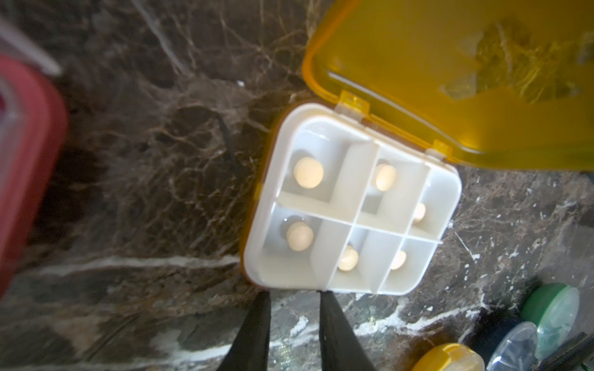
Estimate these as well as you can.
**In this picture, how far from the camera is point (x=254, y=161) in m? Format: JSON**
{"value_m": 0.083}

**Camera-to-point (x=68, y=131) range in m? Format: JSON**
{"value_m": 0.061}

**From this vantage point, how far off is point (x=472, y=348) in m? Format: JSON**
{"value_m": 0.186}

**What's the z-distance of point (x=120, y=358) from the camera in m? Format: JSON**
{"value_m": 0.079}

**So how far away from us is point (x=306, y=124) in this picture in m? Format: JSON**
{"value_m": 0.072}

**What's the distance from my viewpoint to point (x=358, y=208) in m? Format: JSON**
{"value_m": 0.082}

